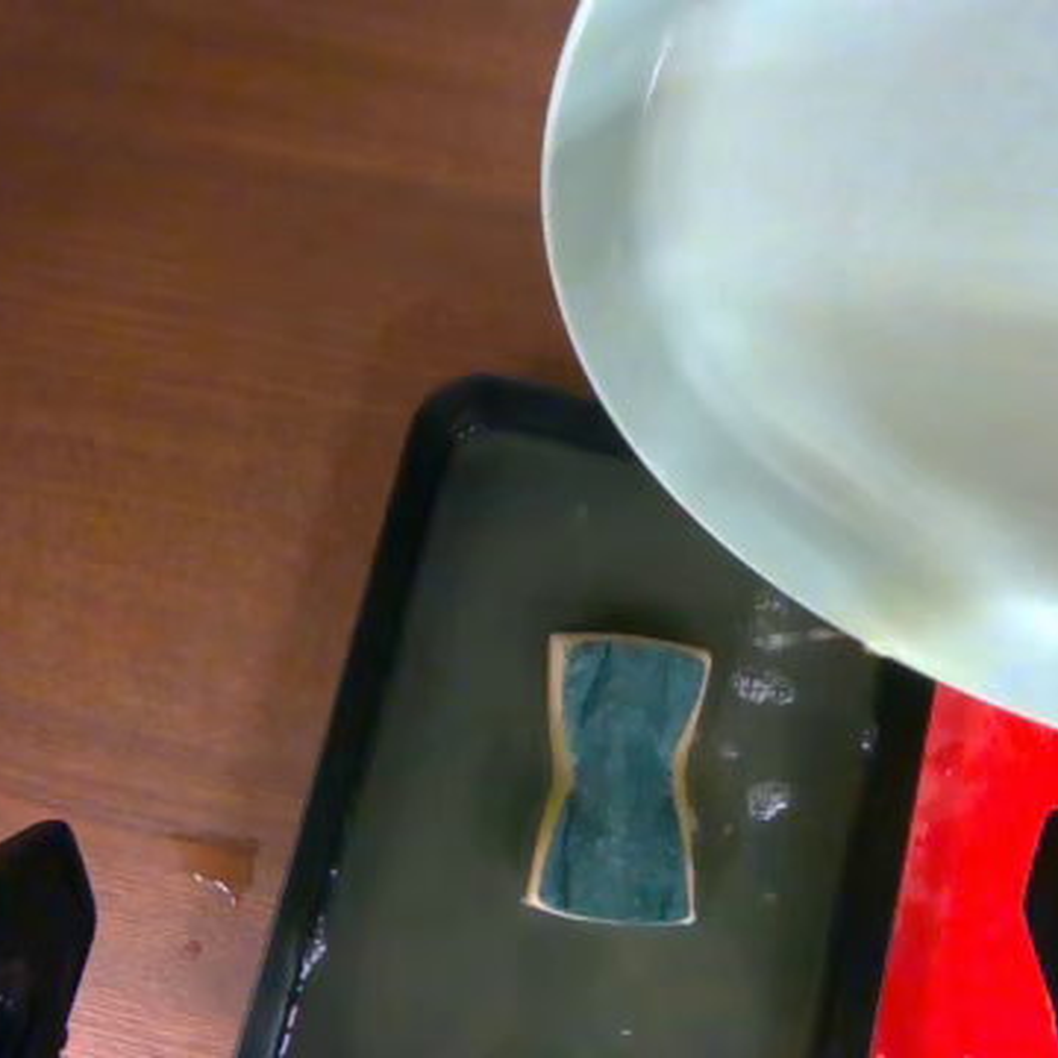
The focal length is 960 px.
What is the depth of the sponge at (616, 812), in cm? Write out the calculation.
Physical size ≈ 9.1 cm
Endpoints: (610, 920), (627, 636)
Size in the image = √((627 − 610)² + (920 − 636)²) = 285 px
Depth = focal length × physical size ÷ size in the image = 960 × 9.1 ÷ 285 = 30.7 cm
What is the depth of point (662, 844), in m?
0.311
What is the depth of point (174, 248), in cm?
38.8
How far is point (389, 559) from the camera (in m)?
0.339
